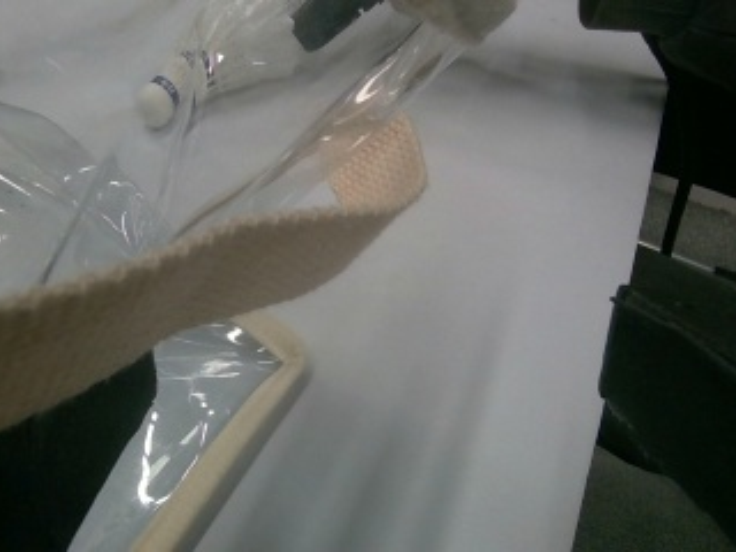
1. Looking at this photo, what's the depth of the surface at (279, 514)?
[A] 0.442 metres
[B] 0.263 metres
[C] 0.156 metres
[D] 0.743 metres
C
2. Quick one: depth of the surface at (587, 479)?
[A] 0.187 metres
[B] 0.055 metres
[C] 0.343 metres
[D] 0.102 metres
A
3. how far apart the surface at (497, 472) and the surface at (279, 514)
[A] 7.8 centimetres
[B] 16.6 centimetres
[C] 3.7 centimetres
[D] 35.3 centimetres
A
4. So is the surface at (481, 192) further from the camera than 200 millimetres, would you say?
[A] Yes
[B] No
A
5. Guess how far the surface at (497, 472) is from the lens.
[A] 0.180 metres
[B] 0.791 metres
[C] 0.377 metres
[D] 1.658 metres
A
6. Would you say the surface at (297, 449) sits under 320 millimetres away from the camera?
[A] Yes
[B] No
A
